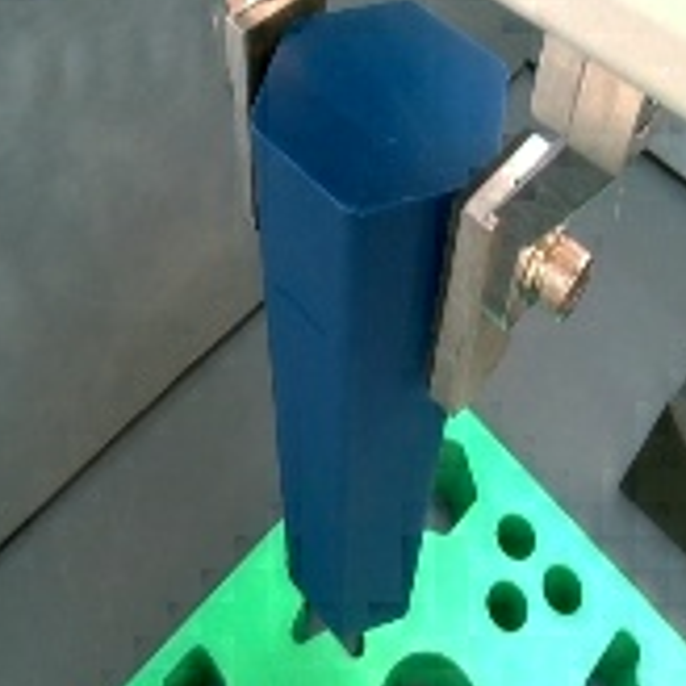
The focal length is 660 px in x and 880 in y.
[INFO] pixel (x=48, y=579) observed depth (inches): 15.6
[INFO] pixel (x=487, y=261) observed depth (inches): 4.7
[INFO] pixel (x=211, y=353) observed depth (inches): 19.0
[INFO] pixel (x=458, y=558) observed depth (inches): 14.1
